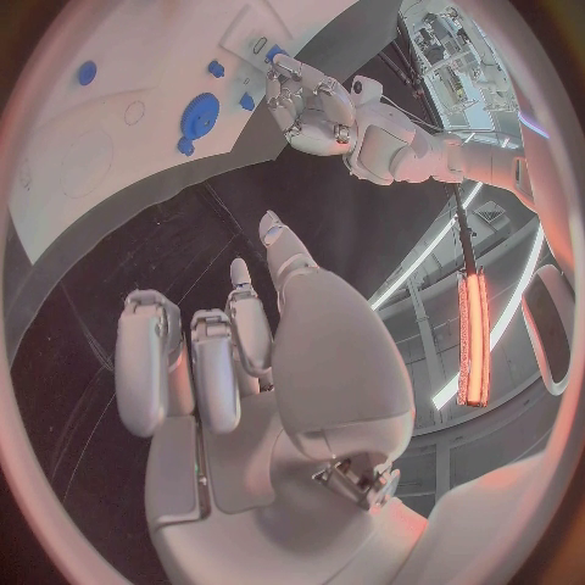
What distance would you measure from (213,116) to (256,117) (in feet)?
0.563

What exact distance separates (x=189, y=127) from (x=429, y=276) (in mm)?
3996

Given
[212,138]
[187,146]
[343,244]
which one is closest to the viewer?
[187,146]

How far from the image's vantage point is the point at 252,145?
398 mm

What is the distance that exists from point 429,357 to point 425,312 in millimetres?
781

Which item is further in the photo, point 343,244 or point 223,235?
point 343,244

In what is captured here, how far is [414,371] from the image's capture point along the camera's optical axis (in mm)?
2036

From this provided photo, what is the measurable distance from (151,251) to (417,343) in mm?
3165

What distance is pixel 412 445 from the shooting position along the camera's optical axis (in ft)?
3.616

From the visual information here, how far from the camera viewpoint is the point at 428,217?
101.5cm

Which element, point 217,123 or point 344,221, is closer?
point 217,123

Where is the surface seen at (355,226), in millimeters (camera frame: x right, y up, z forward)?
(473, 368, 1054)

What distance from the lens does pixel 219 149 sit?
283 mm

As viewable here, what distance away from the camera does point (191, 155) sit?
0.728 ft

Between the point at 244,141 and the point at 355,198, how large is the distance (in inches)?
33.26

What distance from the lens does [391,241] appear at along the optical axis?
3.671 feet

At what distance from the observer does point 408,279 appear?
7.434 feet

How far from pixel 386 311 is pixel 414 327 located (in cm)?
68.0

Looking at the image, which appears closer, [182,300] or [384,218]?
[182,300]

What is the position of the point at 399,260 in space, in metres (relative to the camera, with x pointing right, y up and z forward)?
(0.940, 0.215, 1.186)

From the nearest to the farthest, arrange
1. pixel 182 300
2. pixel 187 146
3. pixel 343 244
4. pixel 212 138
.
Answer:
pixel 187 146 → pixel 212 138 → pixel 182 300 → pixel 343 244

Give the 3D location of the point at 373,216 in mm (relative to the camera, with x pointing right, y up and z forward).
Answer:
(607, 427, 1019)

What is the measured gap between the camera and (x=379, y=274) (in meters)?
1.267
